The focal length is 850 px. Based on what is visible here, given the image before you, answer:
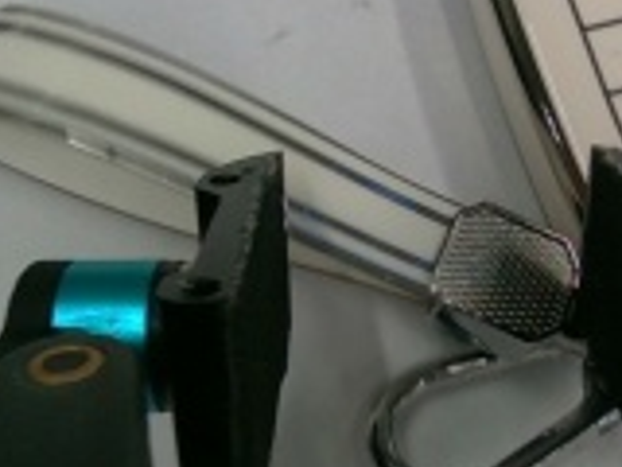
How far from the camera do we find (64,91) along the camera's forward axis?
111 mm

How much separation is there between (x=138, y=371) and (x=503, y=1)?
0.079 m

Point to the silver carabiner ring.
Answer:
(480, 433)

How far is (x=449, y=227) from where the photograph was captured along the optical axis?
0.332 feet

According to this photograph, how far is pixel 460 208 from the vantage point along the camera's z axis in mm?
102

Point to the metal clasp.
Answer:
(499,270)

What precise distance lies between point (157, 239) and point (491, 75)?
0.057 meters

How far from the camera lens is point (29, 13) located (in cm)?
12.0

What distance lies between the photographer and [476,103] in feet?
0.429

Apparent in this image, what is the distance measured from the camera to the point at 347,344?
0.391ft

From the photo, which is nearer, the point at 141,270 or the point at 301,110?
the point at 141,270

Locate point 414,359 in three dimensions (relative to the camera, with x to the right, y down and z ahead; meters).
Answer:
(0.015, 0.018, 0.118)

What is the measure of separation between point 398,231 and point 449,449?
0.034m

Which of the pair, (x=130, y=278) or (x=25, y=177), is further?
(x=25, y=177)

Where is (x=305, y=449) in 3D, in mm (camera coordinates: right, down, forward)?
(-1, 30, 115)

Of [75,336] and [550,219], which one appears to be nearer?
[75,336]

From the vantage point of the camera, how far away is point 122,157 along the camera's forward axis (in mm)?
111

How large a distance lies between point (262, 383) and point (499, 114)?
6.7 cm

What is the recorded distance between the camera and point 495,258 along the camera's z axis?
9.9cm
